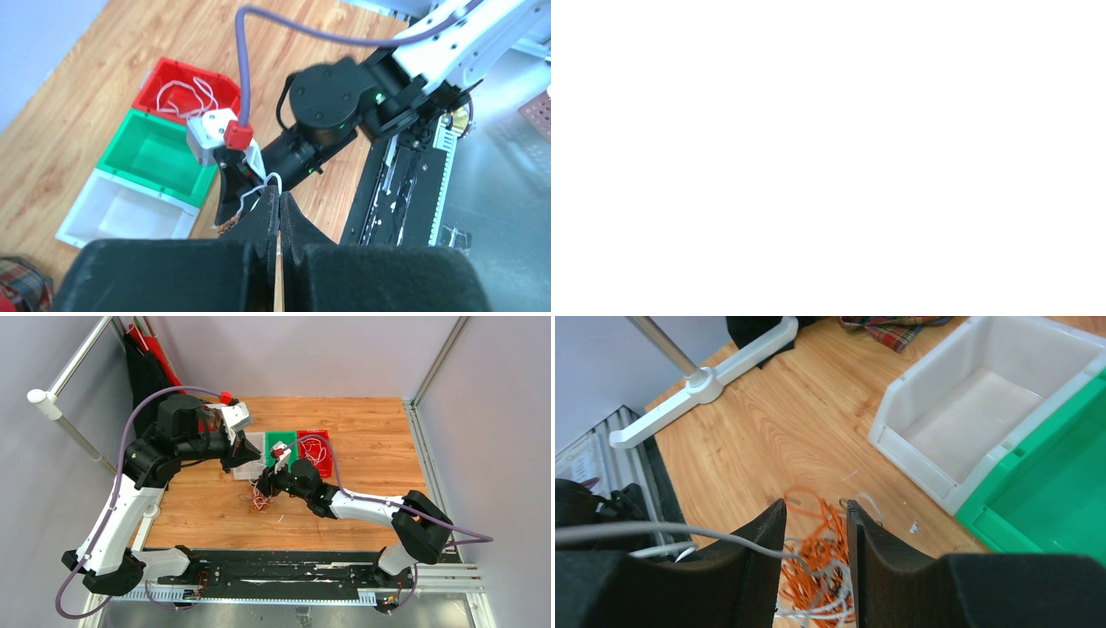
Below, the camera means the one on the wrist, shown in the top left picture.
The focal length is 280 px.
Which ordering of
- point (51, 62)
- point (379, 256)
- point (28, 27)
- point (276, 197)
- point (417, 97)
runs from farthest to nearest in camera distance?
1. point (51, 62)
2. point (28, 27)
3. point (417, 97)
4. point (276, 197)
5. point (379, 256)

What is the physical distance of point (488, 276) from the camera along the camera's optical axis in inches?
19.79

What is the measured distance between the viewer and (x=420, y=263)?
3.3 cm

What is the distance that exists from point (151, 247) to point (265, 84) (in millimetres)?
612

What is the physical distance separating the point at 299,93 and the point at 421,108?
16.79 inches

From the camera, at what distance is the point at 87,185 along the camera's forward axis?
45.6 cm

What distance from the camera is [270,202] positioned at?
117 mm

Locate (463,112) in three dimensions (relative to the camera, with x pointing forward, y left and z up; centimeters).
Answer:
(60.2, -39.7, 9.8)

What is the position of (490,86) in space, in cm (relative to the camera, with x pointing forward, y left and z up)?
(63.6, -48.1, 16.7)

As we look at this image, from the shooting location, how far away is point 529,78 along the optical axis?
64.6 cm

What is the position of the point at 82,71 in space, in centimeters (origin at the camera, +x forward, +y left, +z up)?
(61.5, 44.0, 19.4)

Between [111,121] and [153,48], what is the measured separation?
0.195m

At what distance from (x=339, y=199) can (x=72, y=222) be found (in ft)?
1.508

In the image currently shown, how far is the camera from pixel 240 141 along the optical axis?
22.8 cm

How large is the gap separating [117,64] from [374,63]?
58.2 cm

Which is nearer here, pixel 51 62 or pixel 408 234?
pixel 408 234

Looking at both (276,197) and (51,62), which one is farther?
(51,62)

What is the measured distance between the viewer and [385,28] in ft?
2.235

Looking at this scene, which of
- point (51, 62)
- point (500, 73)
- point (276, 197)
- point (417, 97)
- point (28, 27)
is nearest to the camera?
point (276, 197)

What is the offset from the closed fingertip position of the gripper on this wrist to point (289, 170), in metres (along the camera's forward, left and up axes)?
(0.145, -0.009, 0.006)

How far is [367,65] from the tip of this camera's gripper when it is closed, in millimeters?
203

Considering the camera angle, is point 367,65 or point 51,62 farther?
point 51,62

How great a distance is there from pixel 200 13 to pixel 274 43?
19.9 cm

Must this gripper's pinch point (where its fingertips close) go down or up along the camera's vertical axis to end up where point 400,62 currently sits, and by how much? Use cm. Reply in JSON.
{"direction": "up", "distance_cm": 11.2}

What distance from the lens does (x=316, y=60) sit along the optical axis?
2.113 ft

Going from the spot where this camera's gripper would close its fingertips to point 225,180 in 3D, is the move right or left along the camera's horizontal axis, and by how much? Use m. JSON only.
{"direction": "left", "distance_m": 0.060}

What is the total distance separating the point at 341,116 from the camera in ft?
0.732
